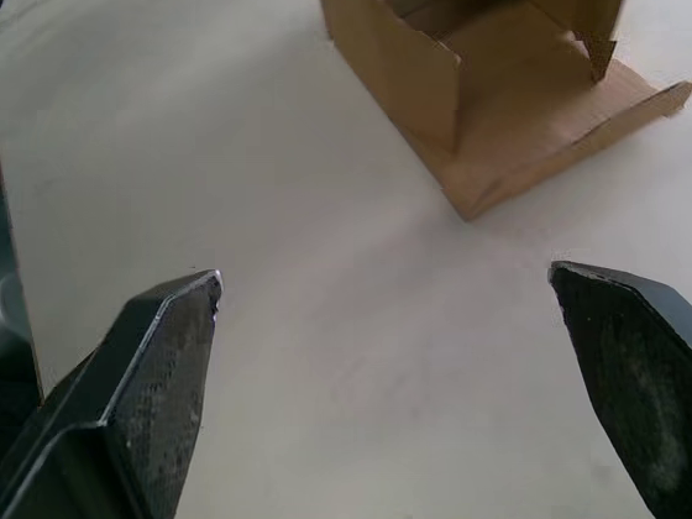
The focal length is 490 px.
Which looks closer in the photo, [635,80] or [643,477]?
[643,477]

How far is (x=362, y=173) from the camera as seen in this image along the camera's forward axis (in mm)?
210

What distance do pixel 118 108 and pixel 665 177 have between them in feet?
0.890

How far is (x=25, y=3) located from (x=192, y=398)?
396 mm

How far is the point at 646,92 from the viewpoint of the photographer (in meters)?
0.198

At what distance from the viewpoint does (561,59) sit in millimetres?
217

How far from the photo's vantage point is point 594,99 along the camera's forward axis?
0.665 feet

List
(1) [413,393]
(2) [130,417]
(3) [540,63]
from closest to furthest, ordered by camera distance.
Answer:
1. (2) [130,417]
2. (1) [413,393]
3. (3) [540,63]

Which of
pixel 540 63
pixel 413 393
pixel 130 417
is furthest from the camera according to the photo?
pixel 540 63

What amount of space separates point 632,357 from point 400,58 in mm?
143

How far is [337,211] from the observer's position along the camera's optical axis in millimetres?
204

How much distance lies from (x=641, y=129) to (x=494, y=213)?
0.072m

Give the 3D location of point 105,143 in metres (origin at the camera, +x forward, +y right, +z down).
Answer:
(0.260, -0.130, -0.063)

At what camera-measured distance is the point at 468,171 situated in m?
0.199

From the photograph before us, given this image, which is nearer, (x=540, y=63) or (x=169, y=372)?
(x=169, y=372)

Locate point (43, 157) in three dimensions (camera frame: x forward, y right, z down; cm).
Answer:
(26.8, -16.9, -5.7)

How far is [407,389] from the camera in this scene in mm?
164

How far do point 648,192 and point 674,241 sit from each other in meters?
0.021

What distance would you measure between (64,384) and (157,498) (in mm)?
21

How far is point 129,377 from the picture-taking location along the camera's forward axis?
6.3cm

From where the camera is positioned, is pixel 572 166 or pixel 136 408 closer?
pixel 136 408

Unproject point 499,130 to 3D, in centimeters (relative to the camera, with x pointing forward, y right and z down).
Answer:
(20.6, 6.6, -5.6)

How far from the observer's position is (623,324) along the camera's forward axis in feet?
0.251
